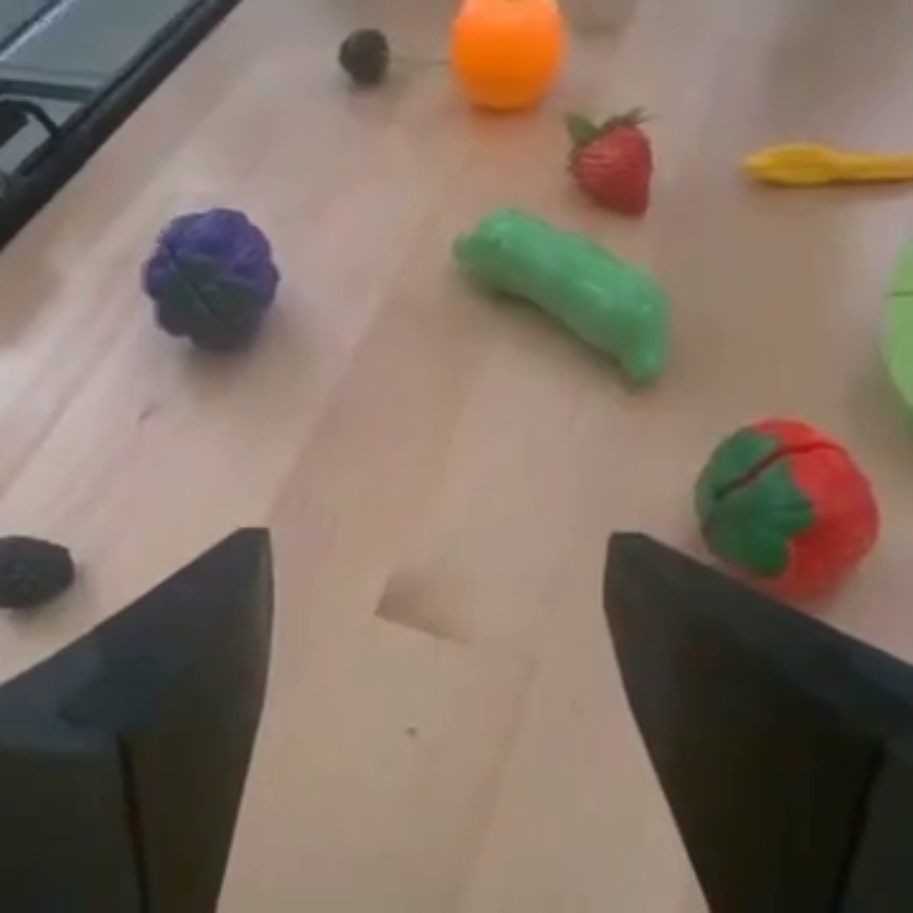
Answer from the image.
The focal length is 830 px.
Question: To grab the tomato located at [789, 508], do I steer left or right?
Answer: Right

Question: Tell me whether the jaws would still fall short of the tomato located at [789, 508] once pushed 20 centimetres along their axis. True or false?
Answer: False

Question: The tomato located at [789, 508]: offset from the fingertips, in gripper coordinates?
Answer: Right 9.7 centimetres / down 2.9 centimetres / forward 9.2 centimetres

